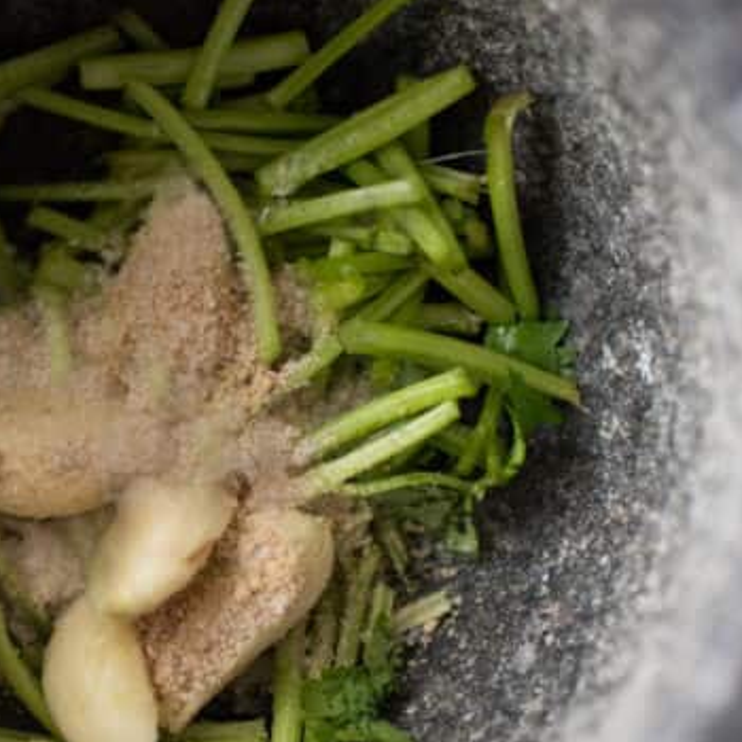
(1) What's the distance to the chopped green herb stem at pixel (452, 357) from the camera position?
Solution: 318 mm
(2) I need the actual distance from the chopped green herb stem at pixel (452, 357) to the green herb at pixel (225, 213), not the on-screen one.
Solution: 26 mm
(3) how far is it the point at (119, 403) to the point at (401, 658)
Solution: 38 mm
(4) Give the depth of the green herb at pixel (225, 213) relative to the camera.
Solution: 321 mm
(5) I need the actual distance from the point at (113, 177) to the point at (138, 581), not the on-screen one.
Solution: 43 mm
(6) Can you tell how far the point at (113, 177) is from the camera?
Solution: 331 mm
